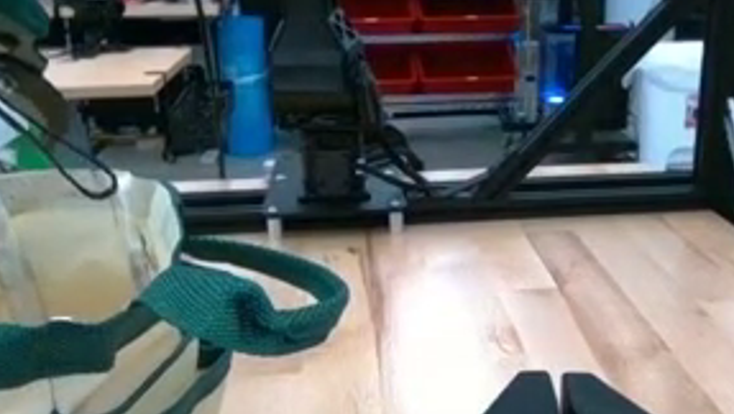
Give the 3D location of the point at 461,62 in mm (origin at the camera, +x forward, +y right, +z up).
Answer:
(3161, 368, 542)

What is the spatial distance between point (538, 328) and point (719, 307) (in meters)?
0.136

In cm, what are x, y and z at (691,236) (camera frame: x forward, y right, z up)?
(69.7, 28.6, -2.5)

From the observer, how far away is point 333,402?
46.9 centimetres

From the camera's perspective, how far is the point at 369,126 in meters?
0.742

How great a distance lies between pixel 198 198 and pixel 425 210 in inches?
8.06

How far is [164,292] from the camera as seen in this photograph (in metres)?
0.252

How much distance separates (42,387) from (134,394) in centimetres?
3.6

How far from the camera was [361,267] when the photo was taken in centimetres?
66.9

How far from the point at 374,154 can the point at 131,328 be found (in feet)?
1.860

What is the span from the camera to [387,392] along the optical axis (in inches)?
18.80

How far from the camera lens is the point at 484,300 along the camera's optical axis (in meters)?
0.596

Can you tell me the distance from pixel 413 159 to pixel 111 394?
554 millimetres

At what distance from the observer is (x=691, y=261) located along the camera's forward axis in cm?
64.5

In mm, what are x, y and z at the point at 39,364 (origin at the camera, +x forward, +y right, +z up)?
(230, -85, -42)

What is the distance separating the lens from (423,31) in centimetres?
311.0

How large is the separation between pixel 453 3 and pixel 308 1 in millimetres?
2521

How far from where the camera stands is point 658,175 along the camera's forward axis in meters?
0.784
